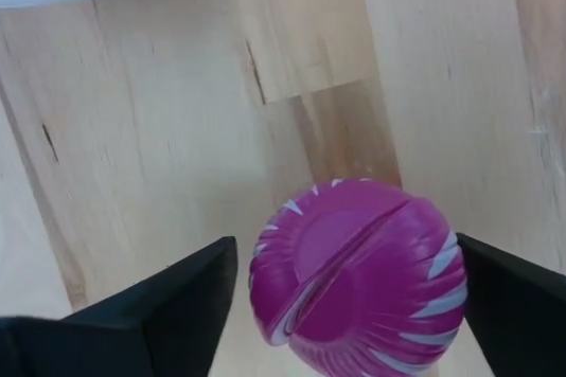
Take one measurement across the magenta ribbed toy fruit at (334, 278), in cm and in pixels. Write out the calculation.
True size ≈ 4.9 cm
Opposite edges: (250, 278), (465, 278)
Size in the image = 465 − 250 = 215 px
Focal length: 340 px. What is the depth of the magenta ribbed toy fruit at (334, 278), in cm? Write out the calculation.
Distance from the camera = focal length × true size / size in the image = 340 × 4.9 / 215 = 7.7 cm
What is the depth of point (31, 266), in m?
0.130
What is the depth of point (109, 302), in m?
0.065
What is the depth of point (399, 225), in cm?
7.3
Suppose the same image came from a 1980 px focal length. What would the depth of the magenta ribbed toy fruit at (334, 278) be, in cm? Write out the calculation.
Distance from the camera = focal length × true size / size in the image = 1980 × 4.9 / 215 = 45.1 cm
